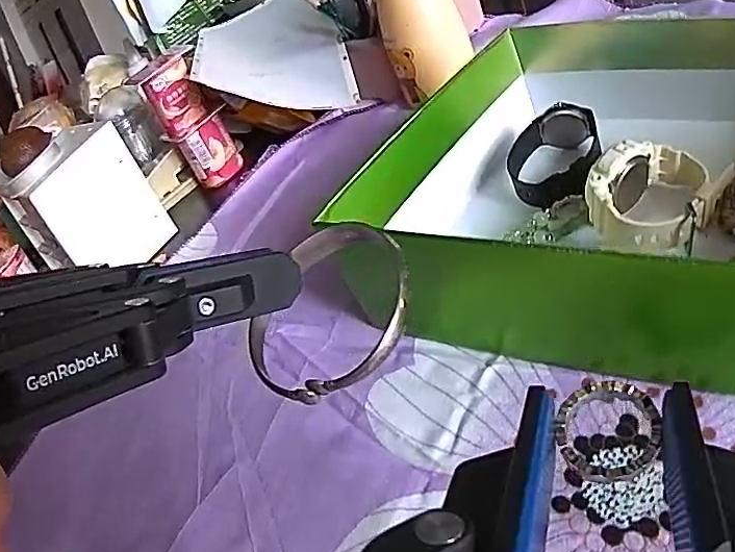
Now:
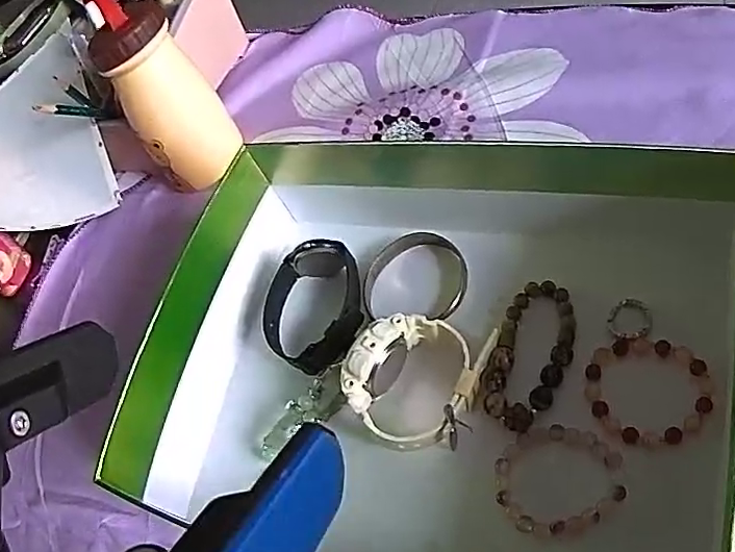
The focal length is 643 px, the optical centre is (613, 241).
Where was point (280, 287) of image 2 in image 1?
[522, 147]
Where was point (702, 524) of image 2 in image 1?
out of view
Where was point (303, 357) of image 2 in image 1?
[544, 184]
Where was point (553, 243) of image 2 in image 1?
out of view
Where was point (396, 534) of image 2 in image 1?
hidden
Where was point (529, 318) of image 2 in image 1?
out of view
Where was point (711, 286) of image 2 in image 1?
out of view
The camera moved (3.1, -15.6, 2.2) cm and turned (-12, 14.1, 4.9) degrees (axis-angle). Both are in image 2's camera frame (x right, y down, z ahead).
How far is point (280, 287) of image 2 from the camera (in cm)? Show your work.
In image 1: (522, 147)
Lens distortion: too large to triangulate
Estimated depth ≈ 32.6 cm
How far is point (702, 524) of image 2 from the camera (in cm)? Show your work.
In image 1: out of view, so can't triangulate
Estimated depth ≈ 25.6 cm
